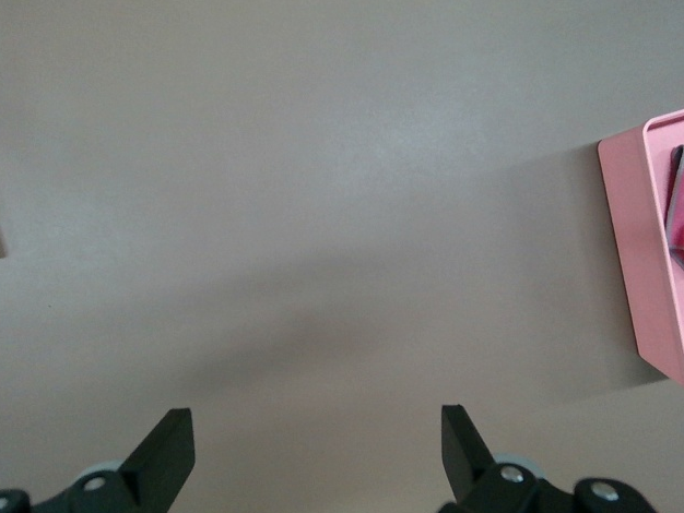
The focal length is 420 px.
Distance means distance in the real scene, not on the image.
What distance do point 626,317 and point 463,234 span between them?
0.248 m

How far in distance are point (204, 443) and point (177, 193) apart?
349 mm

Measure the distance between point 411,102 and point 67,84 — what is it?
0.439 m

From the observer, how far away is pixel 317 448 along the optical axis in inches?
23.15

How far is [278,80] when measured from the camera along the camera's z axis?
531 millimetres

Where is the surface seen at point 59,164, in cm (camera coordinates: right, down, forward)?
(-36.9, -12.1, 55.3)

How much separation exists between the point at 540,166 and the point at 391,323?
0.279m

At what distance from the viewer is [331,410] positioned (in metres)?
0.581

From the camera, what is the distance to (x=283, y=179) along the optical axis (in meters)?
0.546

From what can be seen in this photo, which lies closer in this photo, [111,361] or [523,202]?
[523,202]

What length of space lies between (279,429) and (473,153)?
45.4 cm

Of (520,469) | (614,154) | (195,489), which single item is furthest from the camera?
(195,489)

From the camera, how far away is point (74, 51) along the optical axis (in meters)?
0.535

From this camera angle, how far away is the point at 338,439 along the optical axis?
586mm

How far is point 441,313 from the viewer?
1.840 ft

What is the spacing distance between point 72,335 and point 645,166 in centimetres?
73.6

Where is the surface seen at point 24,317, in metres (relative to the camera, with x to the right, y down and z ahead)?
(-0.435, 0.083, 0.579)

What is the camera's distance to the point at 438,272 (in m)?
0.555

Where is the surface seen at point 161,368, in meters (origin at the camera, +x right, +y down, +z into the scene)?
(-0.249, 0.155, 0.582)

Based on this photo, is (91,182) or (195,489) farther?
(195,489)

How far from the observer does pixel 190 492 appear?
0.601 metres

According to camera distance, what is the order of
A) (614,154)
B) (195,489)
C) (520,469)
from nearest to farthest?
(520,469)
(614,154)
(195,489)
